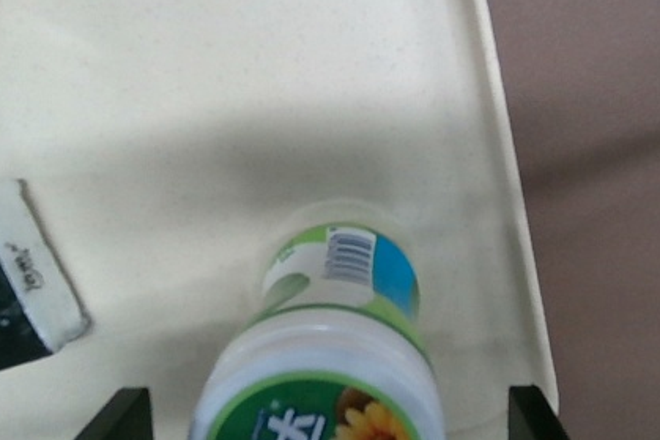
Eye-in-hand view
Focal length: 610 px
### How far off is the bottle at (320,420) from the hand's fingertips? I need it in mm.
35 mm

